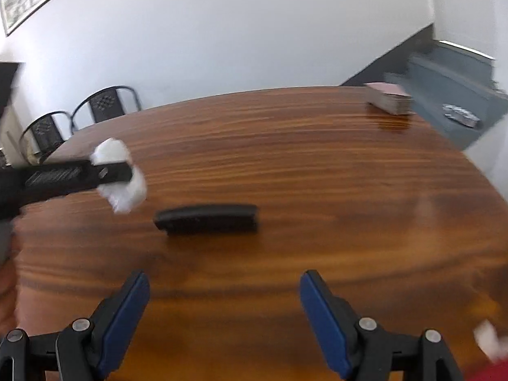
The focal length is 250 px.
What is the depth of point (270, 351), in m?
0.15
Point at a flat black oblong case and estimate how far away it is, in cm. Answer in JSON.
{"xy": [206, 218], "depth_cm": 23.3}
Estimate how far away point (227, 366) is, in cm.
14.6
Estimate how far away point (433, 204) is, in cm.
21.1
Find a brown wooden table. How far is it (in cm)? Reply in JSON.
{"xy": [269, 158], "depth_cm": 33.7}
